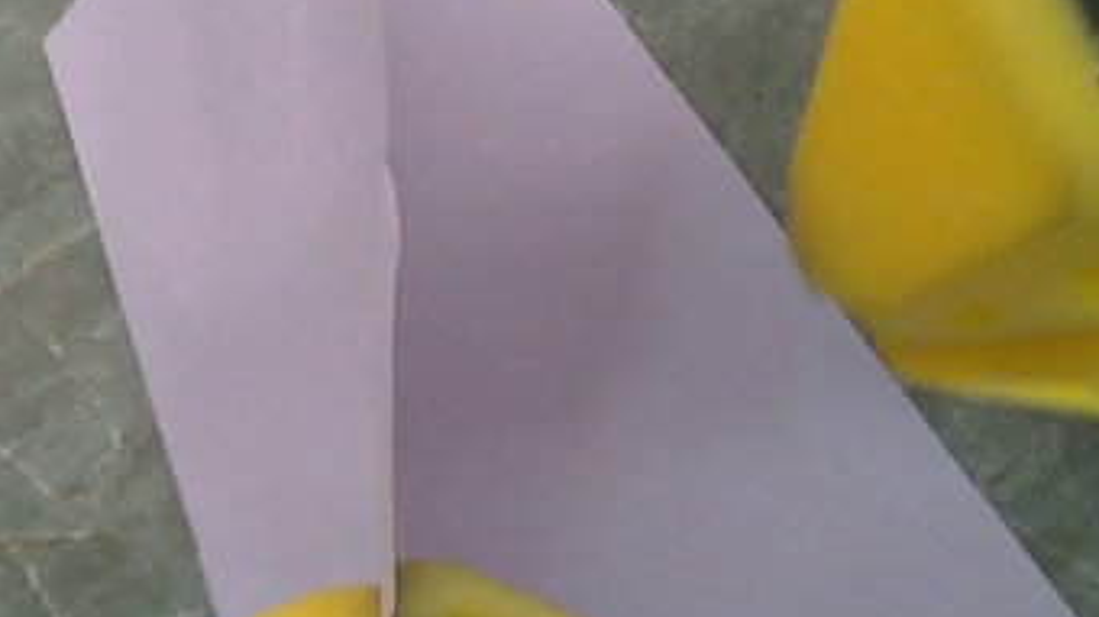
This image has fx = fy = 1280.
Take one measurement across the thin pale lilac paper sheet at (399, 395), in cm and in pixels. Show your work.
Physical size ≈ 10.0 cm
Endpoints: (202, 545), (720, 153)
Size in the image = √((720 − 202)² + (545 − 153)²) = 650 px
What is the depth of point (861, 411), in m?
0.173
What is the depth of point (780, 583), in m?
0.161
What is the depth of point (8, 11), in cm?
27.2
